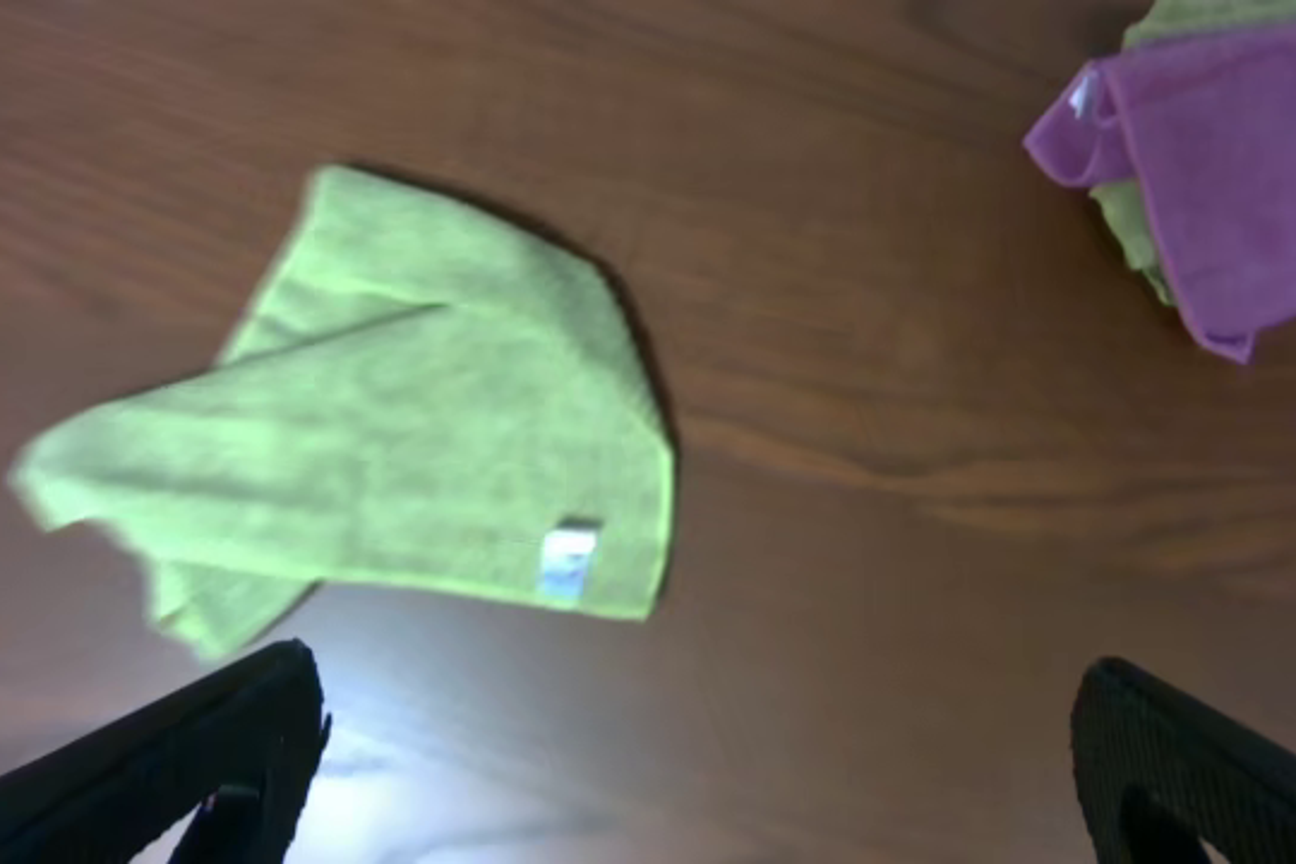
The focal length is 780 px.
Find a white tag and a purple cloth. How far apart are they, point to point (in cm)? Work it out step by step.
White tag: pixel (572, 538), depth ≈ 38.1 cm
Purple cloth: pixel (1282, 130), depth ≈ 34.2 cm
Offset across the image ≈ 37.0 cm
Depth offset = 38.1 - 34.2 = 3.9 cm
Distance = √(offset across the image² + depth offset²) = √(37.0² + 3.9²) = 37.2 cm
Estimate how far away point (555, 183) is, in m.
0.395
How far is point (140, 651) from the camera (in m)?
0.376
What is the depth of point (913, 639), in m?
0.383
